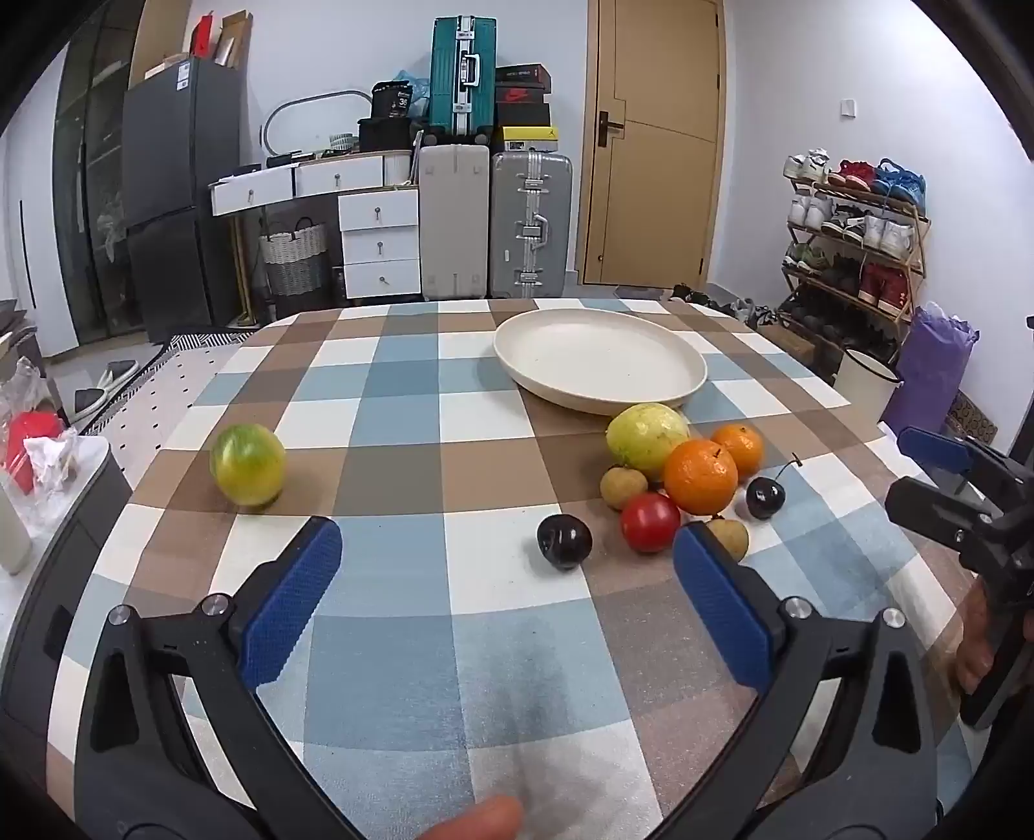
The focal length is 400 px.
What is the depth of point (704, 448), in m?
0.232
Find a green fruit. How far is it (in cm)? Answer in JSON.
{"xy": [247, 464], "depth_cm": 22.4}
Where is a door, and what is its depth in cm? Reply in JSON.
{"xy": [653, 142], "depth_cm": 217.7}
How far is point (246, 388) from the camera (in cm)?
38.9
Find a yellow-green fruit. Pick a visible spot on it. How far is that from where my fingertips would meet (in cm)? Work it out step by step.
Where the fingertips would meet: at (505, 509), depth ≈ 13.1 cm
Yellow-green fruit: at (646, 436), depth ≈ 26.5 cm
Ahead = object depth − fingertip depth = 26.5 − 13.1 = 13.4 cm
Right of the fingertips ≈ 9.8 cm
Down from the fingertips ≈ -1.3 cm
Straight-line distance = √(ahead² + right² + down²) = √(13.4² + 9.8² + (-1.3)²) = 16.7 cm
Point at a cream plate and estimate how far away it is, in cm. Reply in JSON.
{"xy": [600, 368], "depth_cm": 43.2}
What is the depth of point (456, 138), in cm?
167.1
